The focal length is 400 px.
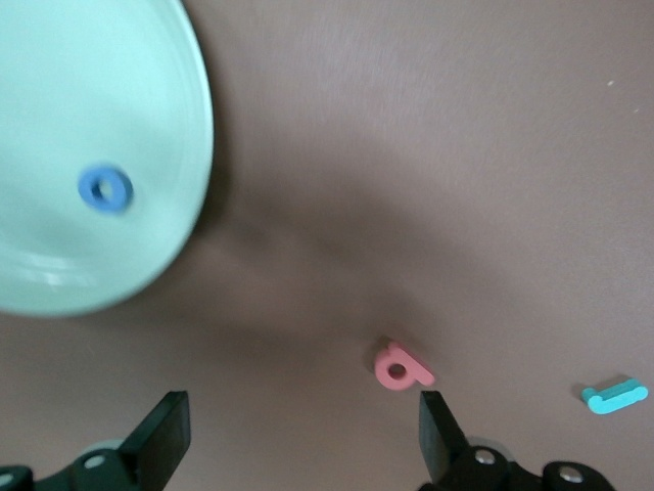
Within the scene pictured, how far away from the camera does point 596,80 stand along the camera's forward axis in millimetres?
186

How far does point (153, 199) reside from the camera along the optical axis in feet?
0.673

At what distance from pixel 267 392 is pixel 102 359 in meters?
0.104

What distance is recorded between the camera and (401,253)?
21.6cm

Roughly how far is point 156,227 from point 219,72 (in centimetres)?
8.4

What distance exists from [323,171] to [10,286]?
179mm

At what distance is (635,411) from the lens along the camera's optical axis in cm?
24.0

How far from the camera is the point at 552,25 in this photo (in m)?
0.180

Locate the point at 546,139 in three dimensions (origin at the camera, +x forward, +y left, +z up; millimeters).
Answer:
(195, -107, 55)

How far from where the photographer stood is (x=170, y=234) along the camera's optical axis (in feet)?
0.641

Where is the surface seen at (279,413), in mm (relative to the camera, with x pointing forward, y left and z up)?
(252, 32, -104)

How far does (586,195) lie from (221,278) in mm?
200

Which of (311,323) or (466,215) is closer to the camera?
(466,215)

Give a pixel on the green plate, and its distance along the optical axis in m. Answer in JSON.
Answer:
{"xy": [122, 92], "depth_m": 0.192}

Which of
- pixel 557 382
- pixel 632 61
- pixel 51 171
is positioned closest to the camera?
pixel 632 61

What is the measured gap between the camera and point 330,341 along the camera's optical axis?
23.5 centimetres

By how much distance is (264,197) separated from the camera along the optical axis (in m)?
0.210

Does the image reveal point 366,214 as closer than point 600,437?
Yes
